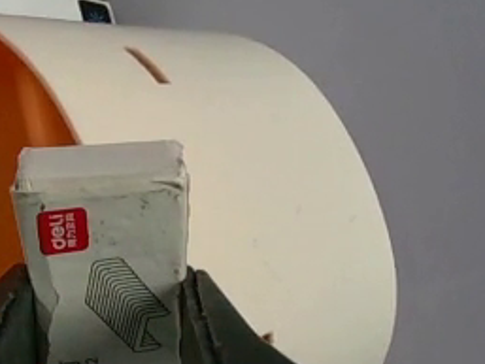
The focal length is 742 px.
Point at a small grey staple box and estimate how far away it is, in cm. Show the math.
Location: (99, 212)
Edge pixels: (31, 289), (184, 278)
Apparent span = √((184 − 31)² + (289 − 278)²) = 153 px
Real span ≈ 2.8 cm
Depth = focal length × real span / apparent span = 742 × 2.8 / 153 = 13.6 cm
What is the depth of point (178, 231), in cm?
13.1
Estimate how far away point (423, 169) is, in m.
0.469
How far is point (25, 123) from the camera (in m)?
0.300
